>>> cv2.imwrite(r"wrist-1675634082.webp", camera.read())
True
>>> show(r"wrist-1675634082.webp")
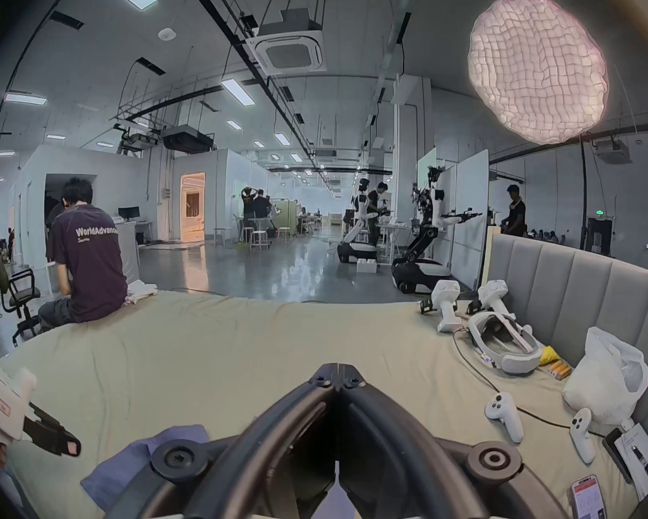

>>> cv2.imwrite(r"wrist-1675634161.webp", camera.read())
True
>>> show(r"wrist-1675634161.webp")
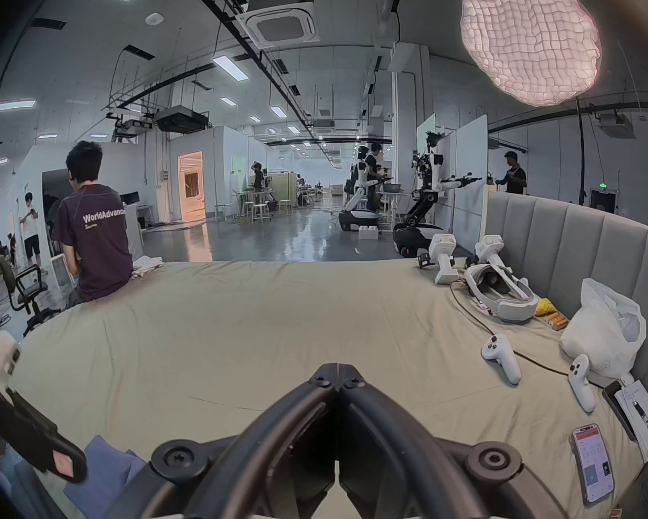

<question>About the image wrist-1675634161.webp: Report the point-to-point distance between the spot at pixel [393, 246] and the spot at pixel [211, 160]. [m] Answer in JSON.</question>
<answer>{"estimate_m": 6.09}</answer>
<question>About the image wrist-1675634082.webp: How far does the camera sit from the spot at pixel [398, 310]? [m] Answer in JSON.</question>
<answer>{"estimate_m": 0.92}</answer>
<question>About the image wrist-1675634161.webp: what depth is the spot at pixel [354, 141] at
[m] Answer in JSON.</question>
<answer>{"estimate_m": 6.36}</answer>
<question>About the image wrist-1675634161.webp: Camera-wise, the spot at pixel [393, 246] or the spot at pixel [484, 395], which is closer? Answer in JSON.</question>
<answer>{"estimate": "spot at pixel [484, 395]"}</answer>
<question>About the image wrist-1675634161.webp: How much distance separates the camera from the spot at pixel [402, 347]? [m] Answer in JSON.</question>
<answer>{"estimate_m": 0.46}</answer>
